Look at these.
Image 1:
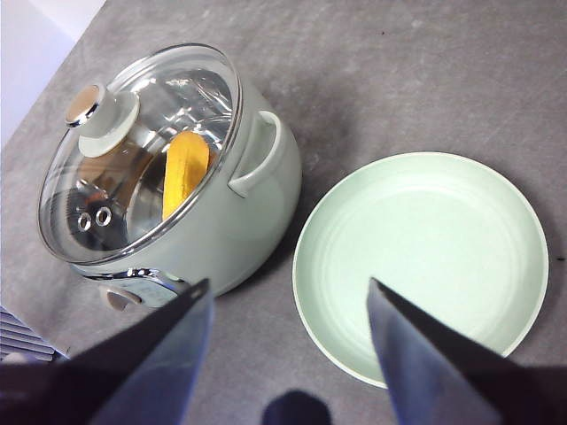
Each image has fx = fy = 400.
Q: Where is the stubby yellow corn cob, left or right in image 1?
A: left
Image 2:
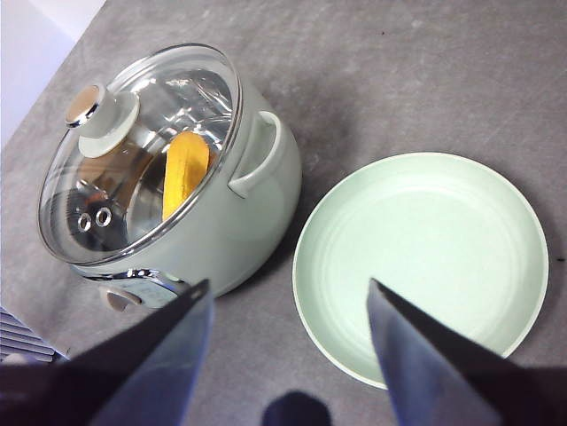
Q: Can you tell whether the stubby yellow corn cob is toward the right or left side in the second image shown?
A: left
